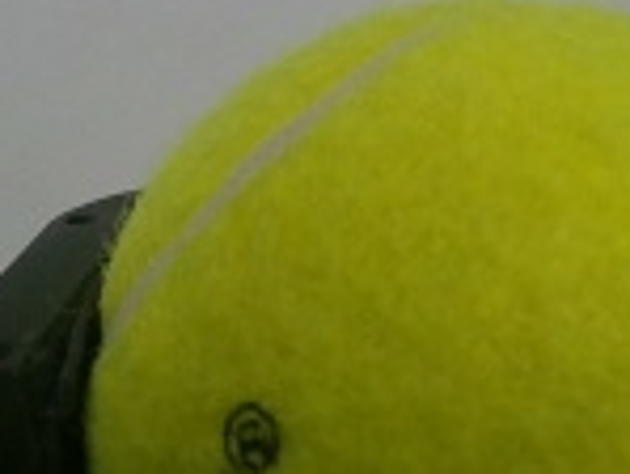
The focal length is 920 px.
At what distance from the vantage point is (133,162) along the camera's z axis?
203 millimetres

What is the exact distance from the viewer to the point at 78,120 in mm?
202

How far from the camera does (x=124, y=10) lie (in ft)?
0.69

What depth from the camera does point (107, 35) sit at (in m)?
0.21

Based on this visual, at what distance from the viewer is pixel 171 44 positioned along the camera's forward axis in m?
0.21

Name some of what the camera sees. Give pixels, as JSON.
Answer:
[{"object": "ball", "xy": [509, 387]}]
